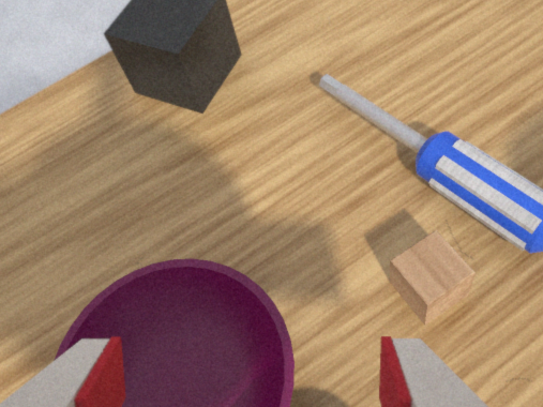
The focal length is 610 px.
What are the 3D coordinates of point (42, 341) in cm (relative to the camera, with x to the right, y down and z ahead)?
(-8.6, 5.2, 23.1)

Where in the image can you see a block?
[176,42]

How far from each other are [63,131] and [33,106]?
26 mm

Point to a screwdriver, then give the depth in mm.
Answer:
(470, 178), 212 mm

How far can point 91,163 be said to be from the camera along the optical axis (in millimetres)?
271

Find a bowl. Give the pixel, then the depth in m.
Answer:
[194, 356], 0.214 m

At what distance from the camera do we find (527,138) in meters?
0.24

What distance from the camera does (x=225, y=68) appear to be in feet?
0.92

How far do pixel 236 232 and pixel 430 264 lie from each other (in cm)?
7.8

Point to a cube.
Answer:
(431, 276)

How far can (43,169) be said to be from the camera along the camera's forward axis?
0.898 ft

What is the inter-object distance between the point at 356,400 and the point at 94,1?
145.7cm

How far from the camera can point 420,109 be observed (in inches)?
10.09

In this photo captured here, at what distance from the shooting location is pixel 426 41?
0.28 meters

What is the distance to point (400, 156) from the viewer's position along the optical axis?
24.6 centimetres

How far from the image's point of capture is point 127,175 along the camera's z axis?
0.867 feet

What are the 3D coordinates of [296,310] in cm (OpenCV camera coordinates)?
(0.9, 3.8, 22.0)

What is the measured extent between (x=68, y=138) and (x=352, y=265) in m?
0.15
